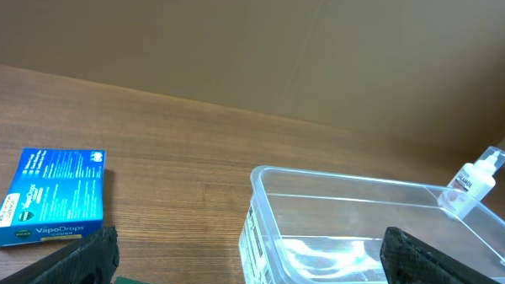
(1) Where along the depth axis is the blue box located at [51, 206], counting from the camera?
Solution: about 24.8cm
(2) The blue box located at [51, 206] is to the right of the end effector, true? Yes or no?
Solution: no
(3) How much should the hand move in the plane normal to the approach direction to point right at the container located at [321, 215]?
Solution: 8.7cm to the right, 15.7cm down
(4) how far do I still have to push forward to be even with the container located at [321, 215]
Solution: about 19.5cm
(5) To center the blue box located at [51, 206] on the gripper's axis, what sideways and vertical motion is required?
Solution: 18.2cm to the left, 8.9cm down
